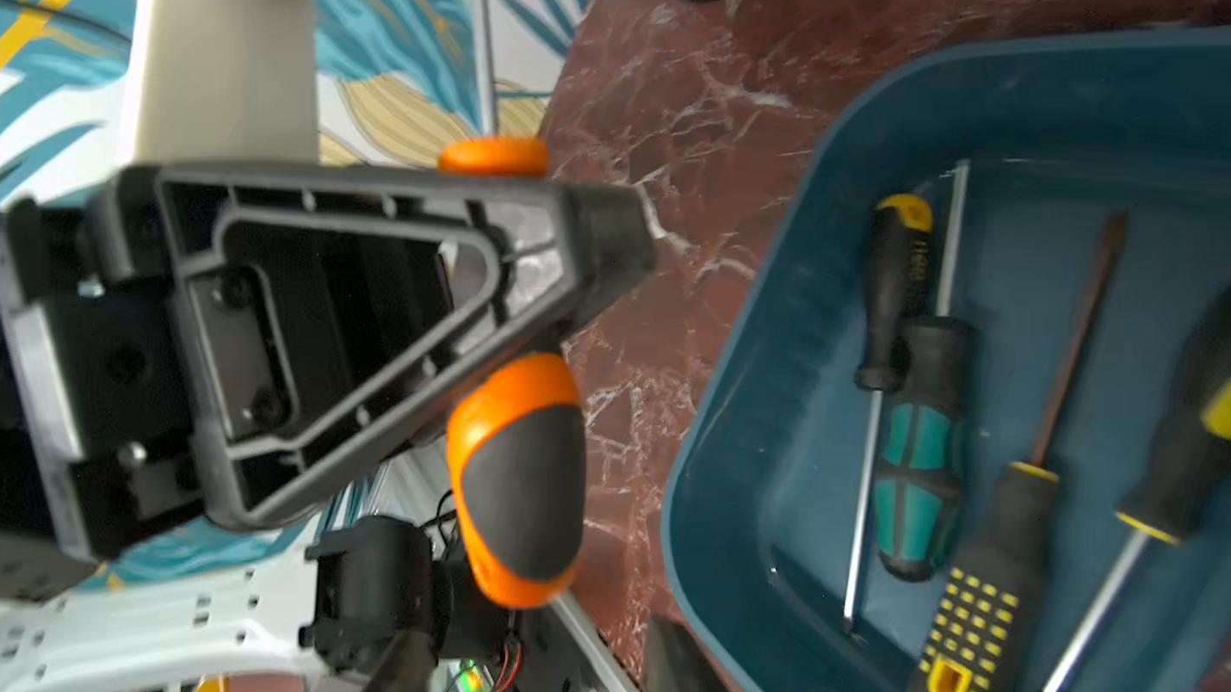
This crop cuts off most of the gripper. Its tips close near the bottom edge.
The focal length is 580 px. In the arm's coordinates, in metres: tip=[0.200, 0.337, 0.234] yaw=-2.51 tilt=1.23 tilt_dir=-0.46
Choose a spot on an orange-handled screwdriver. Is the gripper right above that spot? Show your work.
Orange-handled screwdriver: at (517, 492)
Where the gripper would land: (987, 676)
Gap right in the picture ≈ 0.007 m (as if seen from straight overhead; perspective puts the point's pixel left of the landing spot)
Gap up in the picture ≈ 0.021 m
Picture right, in the arm's axes = (cos(yaw), sin(yaw)) = (cos(-2.51), sin(-2.51)) = (-0.807, -0.590)
Picture up, in the arm's axes = (-sin(yaw), cos(yaw)) = (0.590, -0.807)
Move = gap right * picture right + gap up * picture up = 0.007 * (-0.807, -0.590) + 0.021 * (0.590, -0.807) = (0.007, -0.021) m
New position = tip + move = (0.200, 0.337) + (0.007, -0.021) = (0.207, 0.316) m
Length of the move = sqrt(0.007^2 + (-0.021)^2) = 0.022 m
Lined up (within 0.02 m)? 0.022 >= 0.02, so no
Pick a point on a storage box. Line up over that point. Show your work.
Storage box: at (720, 392)
Where the gripper would land: (987, 676)
Gap right in the picture ≈ -0.061 m
Gap up in the picture ≈ 0.108 m
Picture right, in the arm's axes = (cos(yaw), sin(yaw)) = (cos(-2.51), sin(-2.51)) = (-0.807, -0.590)
Picture up, in the arm's axes = (-sin(yaw), cos(yaw)) = (0.590, -0.807)
Move = gap right * picture right + gap up * picture up = -0.061 * (-0.807, -0.590) + 0.108 * (0.590, -0.807) = (0.113, -0.051) m
New position = tip + move = (0.200, 0.337) + (0.113, -0.051) = (0.313, 0.286) m
Length of the move = sqrt(0.113^2 + (-0.051)^2) = 0.124 m
Lined up to begin with (within 0.02 m)? 0.124 >= 0.02, so no
